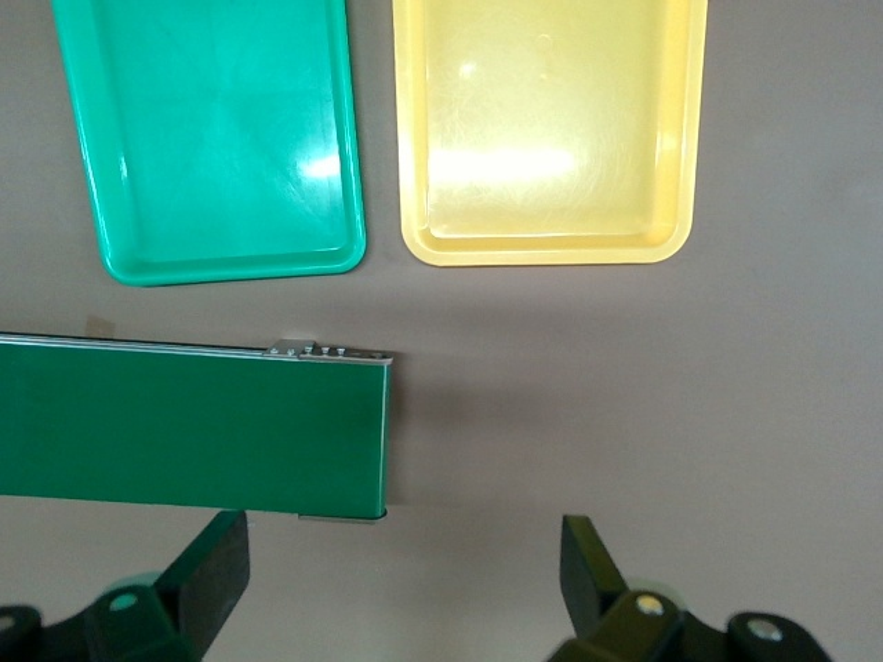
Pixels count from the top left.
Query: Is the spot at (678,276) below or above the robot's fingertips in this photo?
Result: Above.
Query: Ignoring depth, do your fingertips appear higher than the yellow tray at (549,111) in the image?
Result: No.
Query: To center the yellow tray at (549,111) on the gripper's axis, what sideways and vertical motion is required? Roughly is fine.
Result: Right: 11 cm and up: 23 cm.
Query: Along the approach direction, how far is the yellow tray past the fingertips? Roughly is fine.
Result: 35 cm.
